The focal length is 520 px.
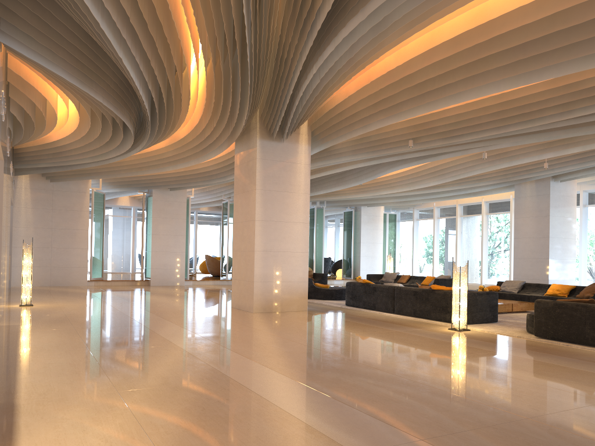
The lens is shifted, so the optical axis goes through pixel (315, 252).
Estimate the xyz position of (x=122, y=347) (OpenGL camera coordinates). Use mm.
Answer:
(-2339, -1150, -6244)

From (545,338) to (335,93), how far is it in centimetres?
527

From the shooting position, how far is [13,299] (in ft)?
39.9

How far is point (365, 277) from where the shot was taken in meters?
23.4

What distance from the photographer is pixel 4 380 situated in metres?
4.54

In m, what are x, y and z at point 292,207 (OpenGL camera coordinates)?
(-0.48, 0.95, -10.82)

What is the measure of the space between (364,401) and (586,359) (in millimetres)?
3470

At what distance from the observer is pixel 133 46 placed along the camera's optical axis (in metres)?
6.29

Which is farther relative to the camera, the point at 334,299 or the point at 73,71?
the point at 334,299

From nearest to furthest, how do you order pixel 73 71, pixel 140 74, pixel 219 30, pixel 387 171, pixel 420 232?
pixel 219 30 < pixel 73 71 < pixel 140 74 < pixel 387 171 < pixel 420 232

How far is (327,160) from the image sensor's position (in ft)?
42.3

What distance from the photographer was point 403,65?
25.0 feet

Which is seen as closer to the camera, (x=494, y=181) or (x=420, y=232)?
(x=494, y=181)

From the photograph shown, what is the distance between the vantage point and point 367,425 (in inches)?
138

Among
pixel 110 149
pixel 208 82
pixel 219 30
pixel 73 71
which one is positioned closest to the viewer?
pixel 219 30

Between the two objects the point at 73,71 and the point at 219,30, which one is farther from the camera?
the point at 73,71

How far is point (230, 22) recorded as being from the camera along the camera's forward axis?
21.8 feet

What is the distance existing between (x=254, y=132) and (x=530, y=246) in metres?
9.44

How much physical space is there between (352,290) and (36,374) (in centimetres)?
791

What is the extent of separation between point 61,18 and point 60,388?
447 cm

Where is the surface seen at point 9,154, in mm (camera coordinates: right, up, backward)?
(-6181, 1990, -10397)

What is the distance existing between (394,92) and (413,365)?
4543mm

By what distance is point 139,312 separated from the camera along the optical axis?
1003cm
